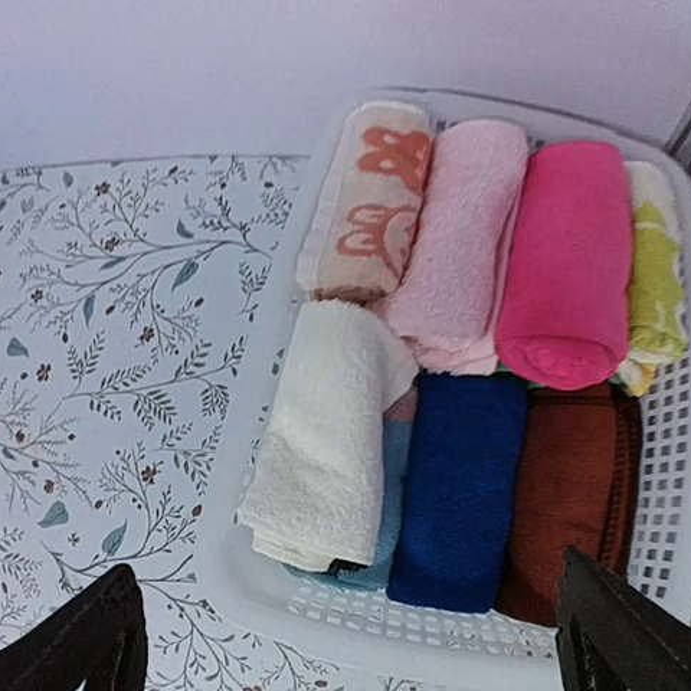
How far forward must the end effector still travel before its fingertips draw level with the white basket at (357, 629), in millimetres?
69
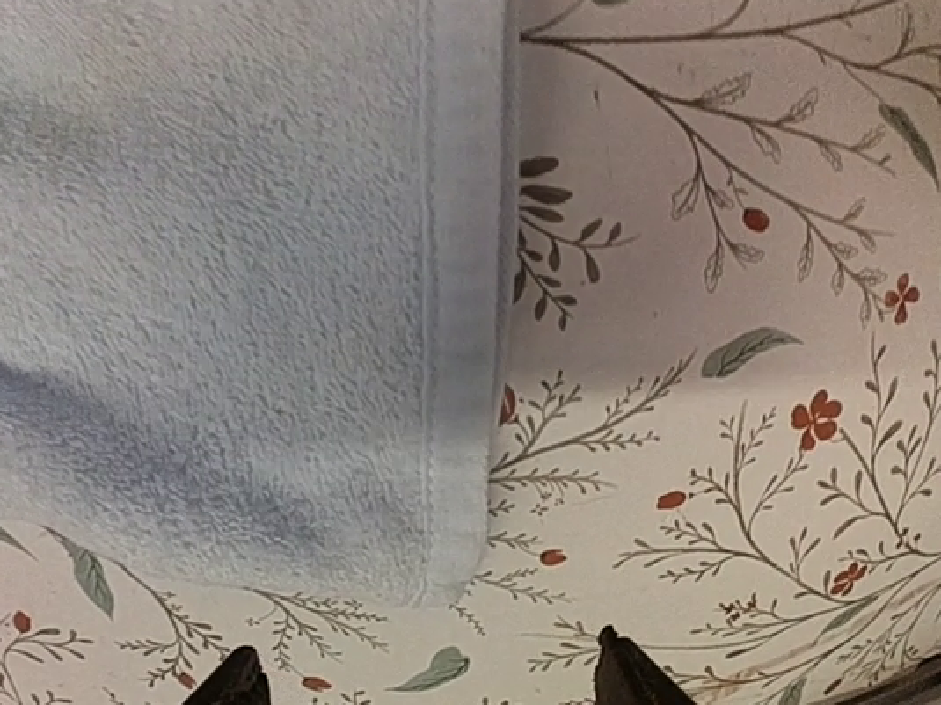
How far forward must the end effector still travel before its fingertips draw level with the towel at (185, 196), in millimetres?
64
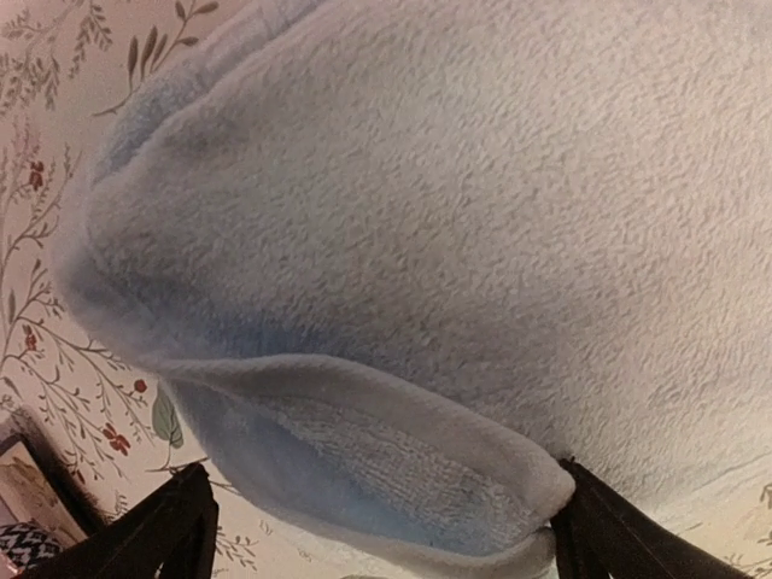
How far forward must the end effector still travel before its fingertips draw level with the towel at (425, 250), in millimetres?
14
